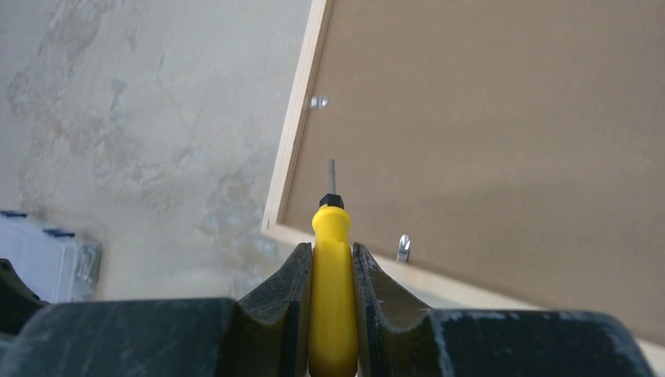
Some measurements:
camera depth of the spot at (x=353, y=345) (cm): 4.6
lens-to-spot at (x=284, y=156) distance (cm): 30.4
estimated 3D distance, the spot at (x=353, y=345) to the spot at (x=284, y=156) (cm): 26.9
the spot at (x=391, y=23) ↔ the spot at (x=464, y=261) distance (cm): 19.6
